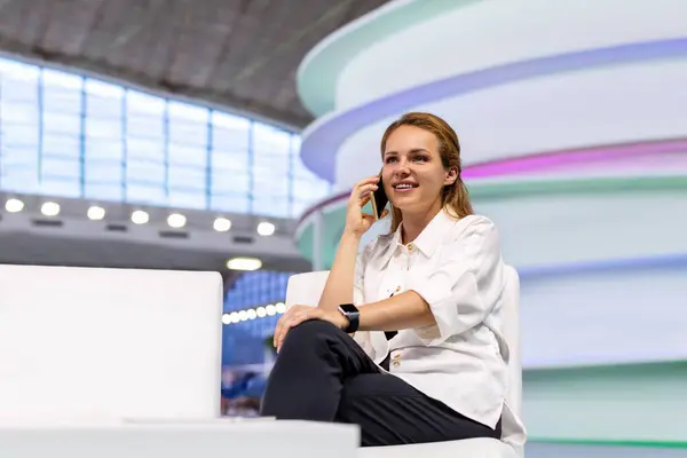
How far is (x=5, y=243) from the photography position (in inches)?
717

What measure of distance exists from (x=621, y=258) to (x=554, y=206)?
539 millimetres

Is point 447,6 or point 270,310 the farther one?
point 270,310

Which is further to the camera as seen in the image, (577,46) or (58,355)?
(577,46)

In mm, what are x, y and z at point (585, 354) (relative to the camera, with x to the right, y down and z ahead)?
(1427, 739, 5750)

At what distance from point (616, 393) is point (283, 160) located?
2010cm

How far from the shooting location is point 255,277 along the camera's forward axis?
2864 cm

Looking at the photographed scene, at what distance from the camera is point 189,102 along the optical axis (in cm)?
2406

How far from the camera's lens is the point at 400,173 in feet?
9.12

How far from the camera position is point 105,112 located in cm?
2291

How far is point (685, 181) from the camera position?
5.63m

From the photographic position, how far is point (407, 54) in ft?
23.4

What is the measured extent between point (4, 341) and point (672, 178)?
161 inches

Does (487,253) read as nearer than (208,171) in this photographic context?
Yes

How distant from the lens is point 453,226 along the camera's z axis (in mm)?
2734

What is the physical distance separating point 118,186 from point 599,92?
58.2 feet

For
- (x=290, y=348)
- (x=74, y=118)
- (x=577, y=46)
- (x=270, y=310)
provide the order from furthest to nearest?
(x=270, y=310)
(x=74, y=118)
(x=577, y=46)
(x=290, y=348)

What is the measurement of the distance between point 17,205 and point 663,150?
14.3m

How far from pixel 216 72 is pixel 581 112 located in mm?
17161

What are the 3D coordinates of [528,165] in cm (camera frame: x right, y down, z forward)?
(116, -40, 612)

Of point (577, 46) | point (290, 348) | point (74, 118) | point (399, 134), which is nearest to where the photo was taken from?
point (290, 348)

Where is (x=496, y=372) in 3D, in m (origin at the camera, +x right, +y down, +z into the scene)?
(0.41, 0.38, 2.59)

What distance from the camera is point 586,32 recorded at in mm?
6184
